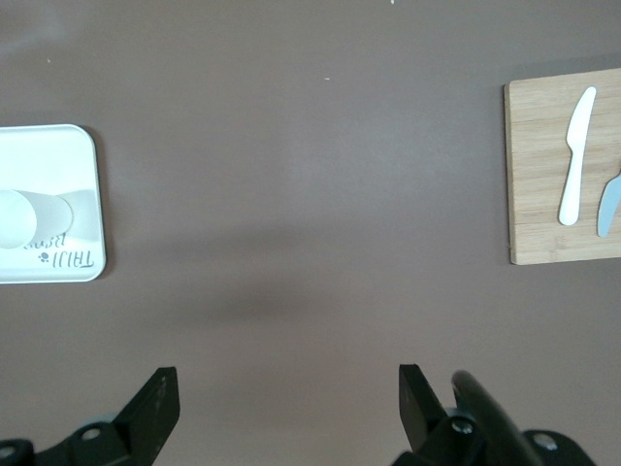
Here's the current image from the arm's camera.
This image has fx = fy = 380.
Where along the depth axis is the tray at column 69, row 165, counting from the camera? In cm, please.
52.2 cm
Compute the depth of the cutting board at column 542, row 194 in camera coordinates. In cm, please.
48.6 cm
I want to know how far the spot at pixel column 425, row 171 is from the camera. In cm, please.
50.3 cm
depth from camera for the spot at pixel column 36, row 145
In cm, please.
52.0 cm
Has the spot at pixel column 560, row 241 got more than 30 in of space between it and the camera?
Nope
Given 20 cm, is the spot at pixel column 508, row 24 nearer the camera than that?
Nope
